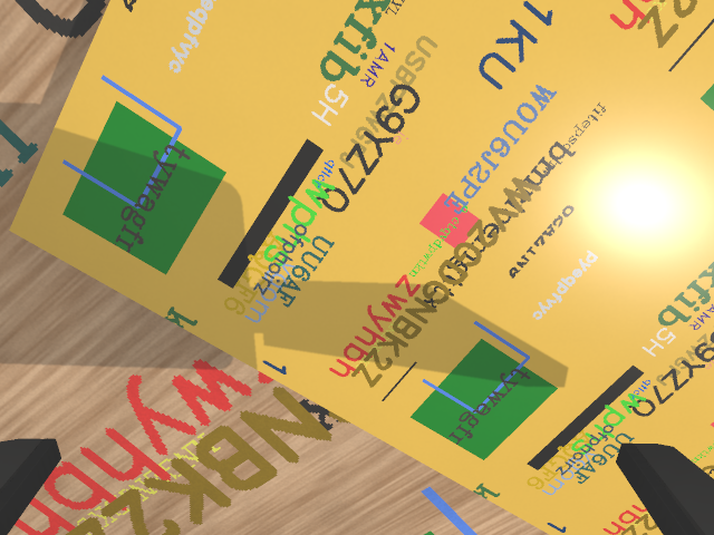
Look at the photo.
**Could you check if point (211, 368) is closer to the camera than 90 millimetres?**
no

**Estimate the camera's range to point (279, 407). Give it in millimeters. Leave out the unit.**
131

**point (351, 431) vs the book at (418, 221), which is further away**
point (351, 431)

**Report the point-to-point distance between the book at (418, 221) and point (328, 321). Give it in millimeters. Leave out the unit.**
30

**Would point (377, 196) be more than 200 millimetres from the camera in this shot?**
no

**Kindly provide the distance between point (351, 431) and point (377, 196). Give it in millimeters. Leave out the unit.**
71

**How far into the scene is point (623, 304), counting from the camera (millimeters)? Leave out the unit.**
104

